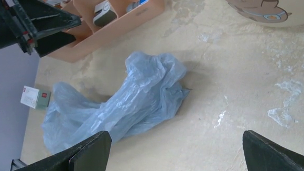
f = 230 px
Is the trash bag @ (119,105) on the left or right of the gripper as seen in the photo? left
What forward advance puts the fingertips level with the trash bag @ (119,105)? about 0.131 metres
